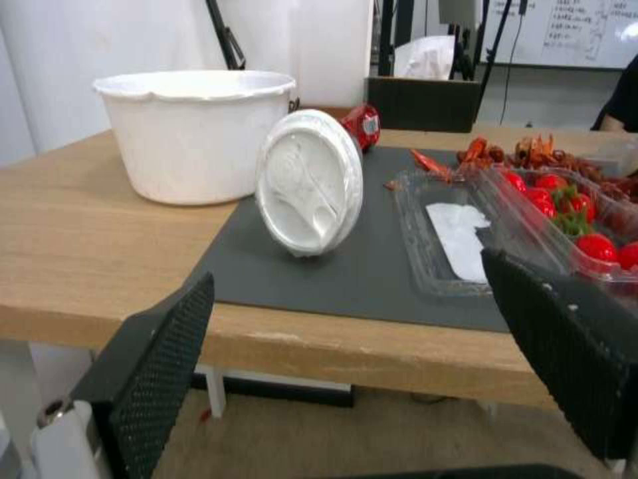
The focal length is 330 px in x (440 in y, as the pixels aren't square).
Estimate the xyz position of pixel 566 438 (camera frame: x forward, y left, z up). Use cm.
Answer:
(102.3, -80.0, -47.0)

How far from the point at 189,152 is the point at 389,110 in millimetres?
462

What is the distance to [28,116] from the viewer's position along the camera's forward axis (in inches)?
33.58

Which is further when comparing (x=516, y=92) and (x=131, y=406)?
(x=516, y=92)

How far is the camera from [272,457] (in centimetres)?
95.2

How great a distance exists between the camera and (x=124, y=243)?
30.6 cm

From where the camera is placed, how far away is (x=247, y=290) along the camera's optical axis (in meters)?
0.25

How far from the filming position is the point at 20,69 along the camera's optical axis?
83.0 cm

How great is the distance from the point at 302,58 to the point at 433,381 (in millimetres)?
660

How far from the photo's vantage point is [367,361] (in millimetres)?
205

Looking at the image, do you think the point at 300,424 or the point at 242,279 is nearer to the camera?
the point at 242,279

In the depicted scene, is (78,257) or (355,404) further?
(355,404)

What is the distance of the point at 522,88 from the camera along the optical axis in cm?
244.2

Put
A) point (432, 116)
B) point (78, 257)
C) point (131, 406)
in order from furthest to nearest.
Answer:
point (432, 116)
point (78, 257)
point (131, 406)

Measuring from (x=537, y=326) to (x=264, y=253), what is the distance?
0.749ft

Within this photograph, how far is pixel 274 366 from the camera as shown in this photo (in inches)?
8.63

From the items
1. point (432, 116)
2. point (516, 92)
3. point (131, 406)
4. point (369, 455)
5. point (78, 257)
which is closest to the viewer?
point (131, 406)

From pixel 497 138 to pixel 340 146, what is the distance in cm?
55.1

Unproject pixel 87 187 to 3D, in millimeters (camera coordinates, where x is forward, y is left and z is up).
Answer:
(406, 292, 53)

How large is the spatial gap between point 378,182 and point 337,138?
196mm

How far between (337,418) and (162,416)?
105.6 centimetres

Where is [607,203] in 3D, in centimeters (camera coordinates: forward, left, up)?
(31.3, -28.6, 2.9)

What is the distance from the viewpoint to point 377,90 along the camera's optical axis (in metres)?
0.66
